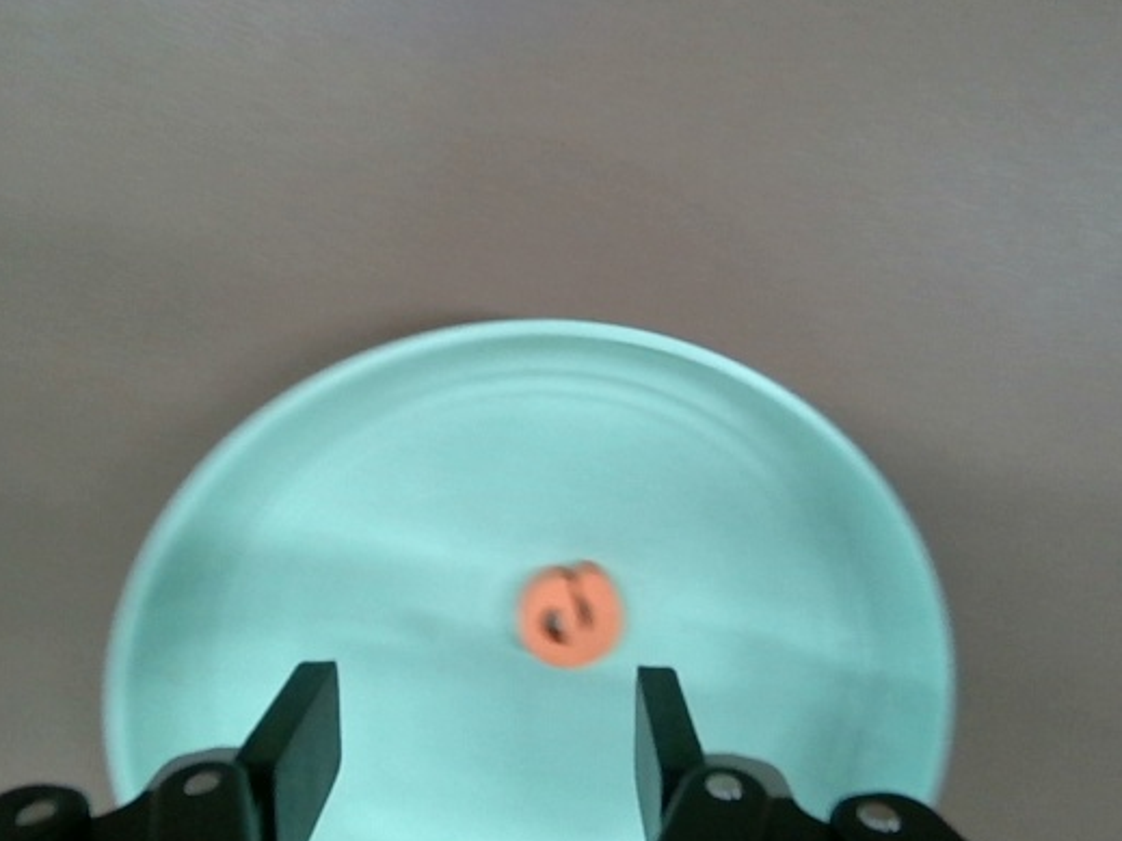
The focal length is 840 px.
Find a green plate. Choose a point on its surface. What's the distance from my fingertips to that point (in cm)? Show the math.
Where the fingertips would meet: pixel (490, 710), depth ≈ 16.4 cm
Green plate: pixel (370, 526), depth ≈ 20.4 cm
Forward = object depth - fingertip depth = 20.4 - 16.4 = 4.0 cm
Right of the fingertips ≈ -3.2 cm
Down from the fingertips ≈ -3.0 cm
Total distance = √(forward² + right² + down²) = √(4.0² + (-3.2)² + (-3.0)²) = 5.9 cm
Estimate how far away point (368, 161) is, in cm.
19.4
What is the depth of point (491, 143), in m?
0.194
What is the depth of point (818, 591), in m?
0.209
